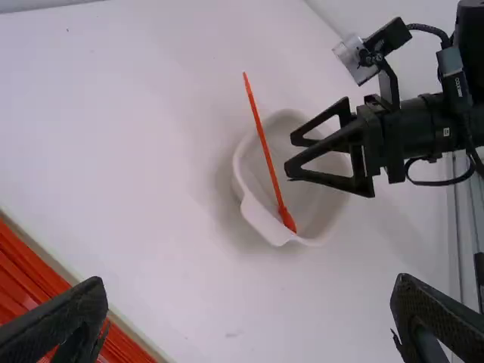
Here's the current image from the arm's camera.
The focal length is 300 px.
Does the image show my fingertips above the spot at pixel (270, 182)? no
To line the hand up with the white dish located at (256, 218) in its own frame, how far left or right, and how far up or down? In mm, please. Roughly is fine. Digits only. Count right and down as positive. 8, 86
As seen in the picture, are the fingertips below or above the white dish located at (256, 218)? below
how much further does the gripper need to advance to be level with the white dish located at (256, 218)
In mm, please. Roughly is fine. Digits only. 177
